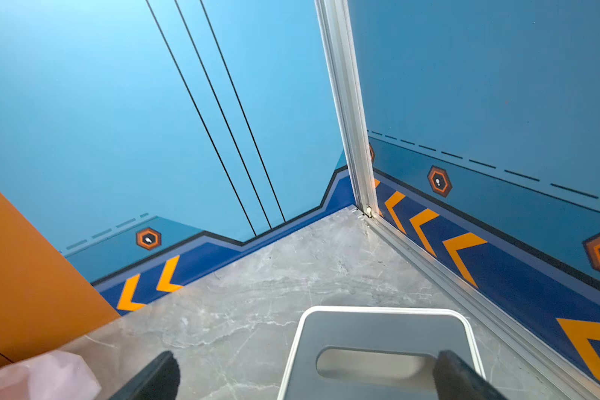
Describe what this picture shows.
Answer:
A corner with blue panels decorated with orange arrows meets a grey marbled floor, with a grey and white stool-like object in front and dark gripper tips at the bottom edge.
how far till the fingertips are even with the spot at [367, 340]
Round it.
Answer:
Projected onto the approach axis, the distance from the fingertips to the spot at [367, 340] comes to 0.12m.
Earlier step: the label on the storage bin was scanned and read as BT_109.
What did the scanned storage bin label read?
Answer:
The storage bin label read BT_109.
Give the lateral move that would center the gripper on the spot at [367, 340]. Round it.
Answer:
The lateral shift required before the jaws line up with the spot at [367, 340] is 0.06m to the right.
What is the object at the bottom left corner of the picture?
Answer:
It is a pale pink, crumpled-looking item that might be a bag or a piece of cloth.
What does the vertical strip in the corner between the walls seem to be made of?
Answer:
Silvery metal, probably aluminium
